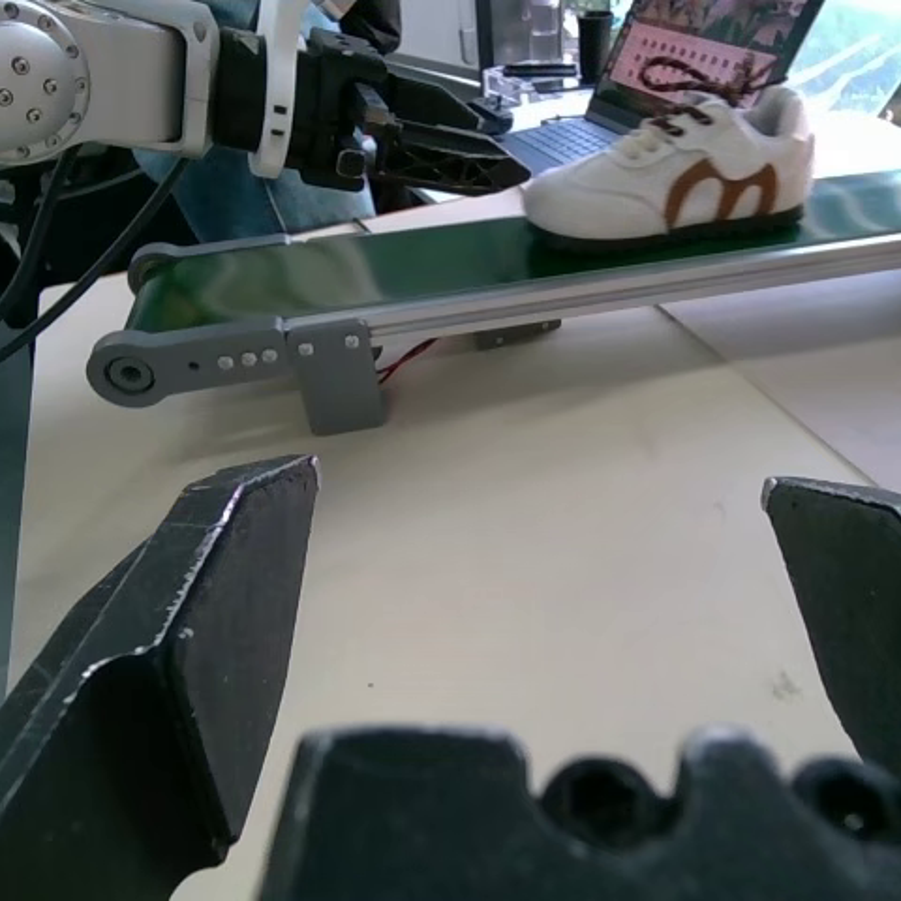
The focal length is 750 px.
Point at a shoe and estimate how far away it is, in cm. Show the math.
Position in the image: (704, 169)
Opposite edges: (523, 190), (814, 151)
Size in pixels = sqrt((814 - 523)^2 + (190 - 151)^2) = 294 px
Real size: about 14.6 cm
Depth = focal length * real size / size in pixels = 750 * 14.6 / 294 = 37.2 cm
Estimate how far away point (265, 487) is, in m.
0.081
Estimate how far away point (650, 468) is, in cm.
36.0
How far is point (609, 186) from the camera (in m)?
0.355
